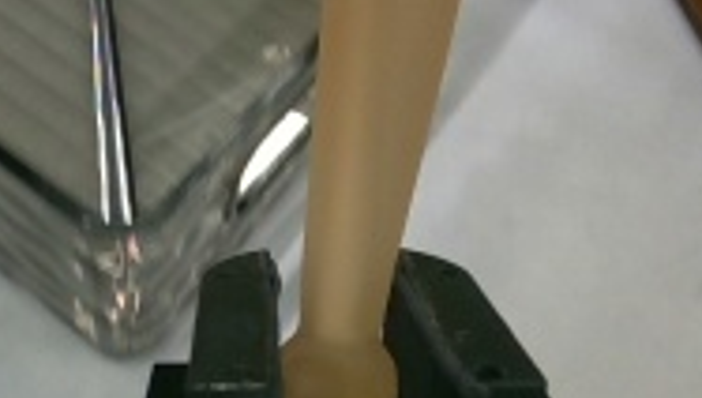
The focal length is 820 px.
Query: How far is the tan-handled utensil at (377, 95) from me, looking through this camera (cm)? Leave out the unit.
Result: 8
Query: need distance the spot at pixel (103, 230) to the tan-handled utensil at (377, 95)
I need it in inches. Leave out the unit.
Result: 3
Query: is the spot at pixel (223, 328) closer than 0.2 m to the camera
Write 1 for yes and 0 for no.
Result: 1
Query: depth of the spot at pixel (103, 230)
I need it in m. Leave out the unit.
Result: 0.14
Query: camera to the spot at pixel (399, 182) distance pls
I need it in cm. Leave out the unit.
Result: 9
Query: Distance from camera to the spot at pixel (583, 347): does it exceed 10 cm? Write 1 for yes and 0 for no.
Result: 1
